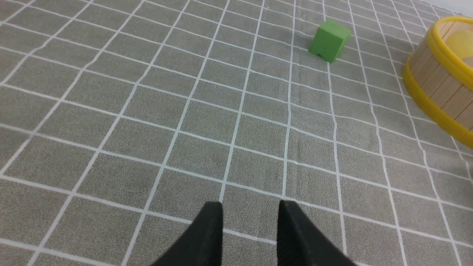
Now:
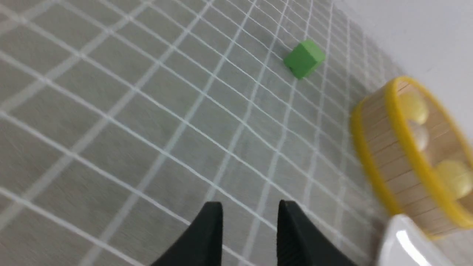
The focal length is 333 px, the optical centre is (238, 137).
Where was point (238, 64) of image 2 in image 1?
[265, 71]
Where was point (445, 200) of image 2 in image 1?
out of view
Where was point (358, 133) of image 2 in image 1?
[417, 91]
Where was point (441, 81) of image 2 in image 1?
out of view
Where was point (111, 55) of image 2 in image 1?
[144, 109]
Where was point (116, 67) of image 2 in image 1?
[153, 118]
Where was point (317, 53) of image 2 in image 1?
[341, 29]
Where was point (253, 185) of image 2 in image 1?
[321, 184]
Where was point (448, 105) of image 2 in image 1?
out of view
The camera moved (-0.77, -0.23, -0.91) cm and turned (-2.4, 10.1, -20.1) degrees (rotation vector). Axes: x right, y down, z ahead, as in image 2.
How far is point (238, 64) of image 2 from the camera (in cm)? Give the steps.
In image 1: (265, 71)
Lens distortion: small
With the camera's turn undone = (265, 71) rotated by (2.4, -10.1, 20.1) degrees = (231, 60)
Disparity in x = 231 - 238 = -7 px, too small to triangulate
Depth ≈ 35.6 cm
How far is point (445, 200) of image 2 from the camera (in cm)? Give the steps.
In image 1: out of view, so can't triangulate
Depth ≈ 38.8 cm
